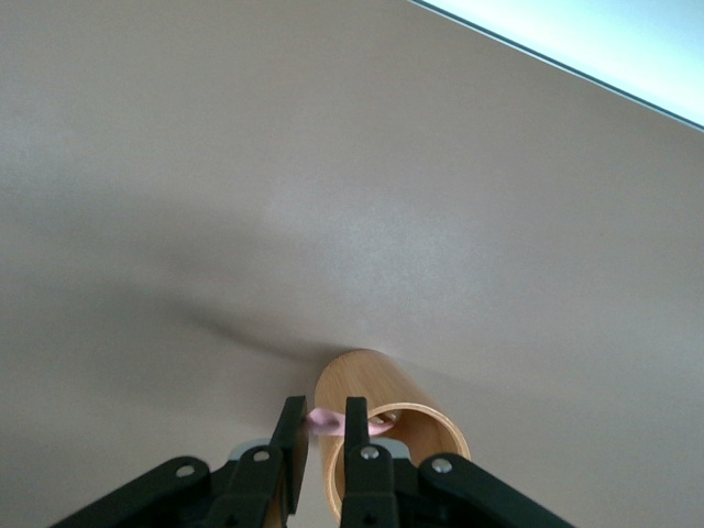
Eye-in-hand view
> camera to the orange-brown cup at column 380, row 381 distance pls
264 millimetres
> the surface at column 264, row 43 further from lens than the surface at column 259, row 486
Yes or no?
Yes
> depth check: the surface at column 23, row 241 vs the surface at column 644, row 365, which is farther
The surface at column 644, row 365
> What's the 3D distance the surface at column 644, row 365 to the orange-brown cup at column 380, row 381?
272 millimetres
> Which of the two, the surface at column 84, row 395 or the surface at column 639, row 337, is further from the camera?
The surface at column 639, row 337
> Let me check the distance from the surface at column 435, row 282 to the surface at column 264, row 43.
229 millimetres
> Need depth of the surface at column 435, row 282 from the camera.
350 millimetres
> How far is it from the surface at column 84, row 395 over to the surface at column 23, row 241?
122 millimetres
